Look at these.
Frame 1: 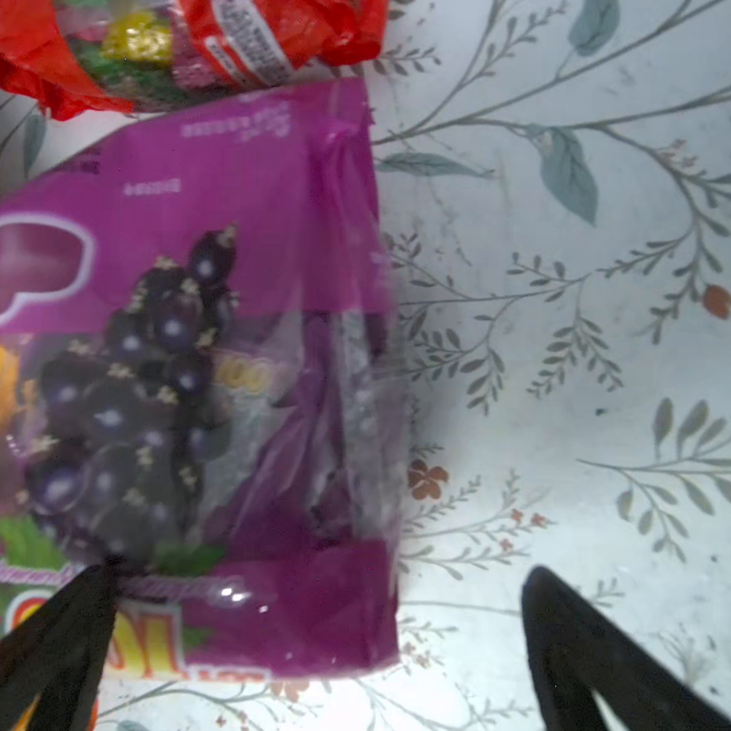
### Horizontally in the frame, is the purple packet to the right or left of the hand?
left

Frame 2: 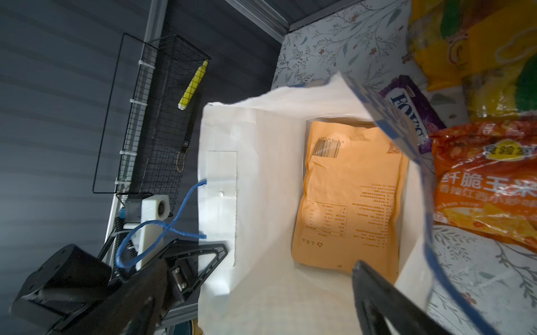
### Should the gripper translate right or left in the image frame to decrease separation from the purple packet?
right

